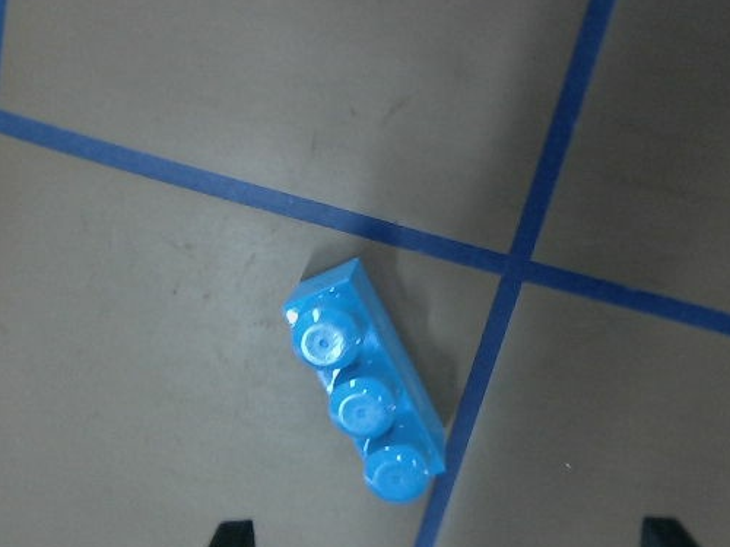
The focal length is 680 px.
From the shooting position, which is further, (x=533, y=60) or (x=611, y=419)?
(x=611, y=419)

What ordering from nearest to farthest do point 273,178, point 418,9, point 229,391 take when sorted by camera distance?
point 418,9, point 273,178, point 229,391

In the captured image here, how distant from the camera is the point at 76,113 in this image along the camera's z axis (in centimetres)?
28.4

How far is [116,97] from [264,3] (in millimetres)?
72

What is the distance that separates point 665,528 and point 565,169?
16.4 centimetres

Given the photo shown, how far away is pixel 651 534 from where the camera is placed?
5.44 inches

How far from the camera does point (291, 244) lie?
0.286 meters

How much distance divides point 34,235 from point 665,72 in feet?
0.878

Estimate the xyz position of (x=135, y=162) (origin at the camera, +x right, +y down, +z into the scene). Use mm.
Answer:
(-94, -46, 285)

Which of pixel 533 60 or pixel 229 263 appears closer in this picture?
pixel 533 60

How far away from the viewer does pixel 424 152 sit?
26.8 cm

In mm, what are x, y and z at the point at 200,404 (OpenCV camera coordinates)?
(-74, 59, 307)

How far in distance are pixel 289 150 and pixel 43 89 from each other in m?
0.104

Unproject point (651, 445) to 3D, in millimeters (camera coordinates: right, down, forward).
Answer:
(127, 76, 292)

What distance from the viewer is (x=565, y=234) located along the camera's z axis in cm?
27.3

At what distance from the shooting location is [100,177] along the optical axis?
0.951ft

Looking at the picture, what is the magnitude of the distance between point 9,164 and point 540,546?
290mm

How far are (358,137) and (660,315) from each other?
145 millimetres

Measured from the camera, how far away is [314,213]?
0.280 meters

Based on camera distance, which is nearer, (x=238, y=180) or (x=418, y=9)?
(x=418, y=9)

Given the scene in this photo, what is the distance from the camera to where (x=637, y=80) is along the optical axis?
0.840 feet

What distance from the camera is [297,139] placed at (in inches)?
10.73

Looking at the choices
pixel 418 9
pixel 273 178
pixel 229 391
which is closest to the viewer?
pixel 418 9
